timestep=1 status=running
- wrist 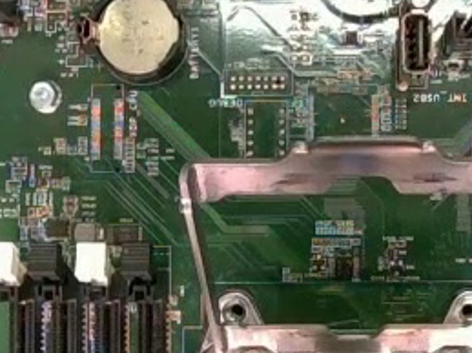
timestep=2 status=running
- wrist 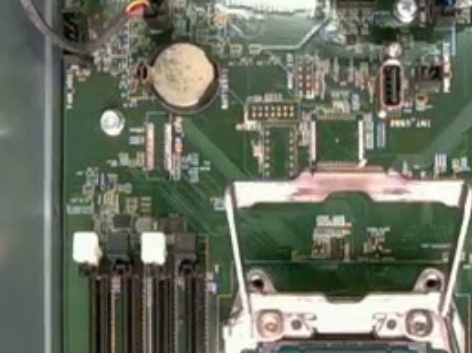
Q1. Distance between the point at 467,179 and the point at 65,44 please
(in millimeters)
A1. 130 mm

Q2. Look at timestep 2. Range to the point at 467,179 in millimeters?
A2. 223 mm

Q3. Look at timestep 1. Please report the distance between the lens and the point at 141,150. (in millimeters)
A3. 179 mm

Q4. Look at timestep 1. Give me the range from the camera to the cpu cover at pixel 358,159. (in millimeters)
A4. 113 mm

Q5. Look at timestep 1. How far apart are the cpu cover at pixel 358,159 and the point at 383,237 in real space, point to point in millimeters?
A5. 61 mm

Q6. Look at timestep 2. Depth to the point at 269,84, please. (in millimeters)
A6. 234 mm

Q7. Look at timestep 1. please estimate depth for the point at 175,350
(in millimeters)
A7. 171 mm

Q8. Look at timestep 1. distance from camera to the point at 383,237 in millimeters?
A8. 169 mm

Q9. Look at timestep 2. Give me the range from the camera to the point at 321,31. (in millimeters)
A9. 233 mm

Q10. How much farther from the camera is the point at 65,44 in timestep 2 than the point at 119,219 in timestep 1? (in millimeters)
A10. 44 mm

